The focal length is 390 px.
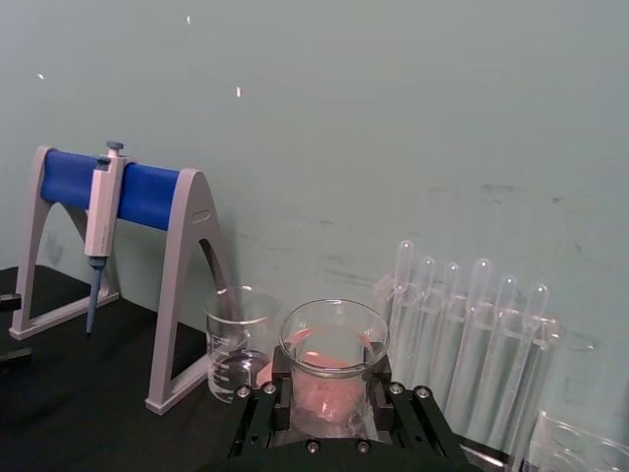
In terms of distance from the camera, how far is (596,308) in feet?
1.114

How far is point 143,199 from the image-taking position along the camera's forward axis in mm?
451

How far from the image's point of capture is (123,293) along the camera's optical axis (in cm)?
69.1

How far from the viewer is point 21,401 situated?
44.3cm

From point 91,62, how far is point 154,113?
148mm

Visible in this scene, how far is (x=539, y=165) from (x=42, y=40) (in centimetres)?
74.3

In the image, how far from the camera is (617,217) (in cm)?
31.5

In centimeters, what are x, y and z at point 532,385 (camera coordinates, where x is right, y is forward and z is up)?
(21.8, 38.0, -14.8)

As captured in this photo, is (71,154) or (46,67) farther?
(46,67)

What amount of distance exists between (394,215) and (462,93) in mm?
133

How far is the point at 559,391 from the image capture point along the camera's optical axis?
0.374 metres

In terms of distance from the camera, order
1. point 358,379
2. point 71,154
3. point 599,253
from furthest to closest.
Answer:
point 71,154
point 599,253
point 358,379

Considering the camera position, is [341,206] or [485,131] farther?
[341,206]

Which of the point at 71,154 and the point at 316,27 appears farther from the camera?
the point at 71,154

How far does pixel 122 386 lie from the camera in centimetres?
47.7

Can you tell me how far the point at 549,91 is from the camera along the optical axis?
316 millimetres

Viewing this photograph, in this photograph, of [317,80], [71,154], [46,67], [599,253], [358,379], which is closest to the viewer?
[358,379]

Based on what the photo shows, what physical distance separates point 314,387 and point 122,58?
58.0 centimetres

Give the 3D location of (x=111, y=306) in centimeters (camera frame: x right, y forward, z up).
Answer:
(-34.6, 66.4, -12.1)

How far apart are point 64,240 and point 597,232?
839mm

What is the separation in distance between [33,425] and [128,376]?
10.7cm

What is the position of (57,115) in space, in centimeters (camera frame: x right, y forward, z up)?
(-43.6, 65.7, 20.7)

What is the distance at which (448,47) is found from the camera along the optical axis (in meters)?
0.344
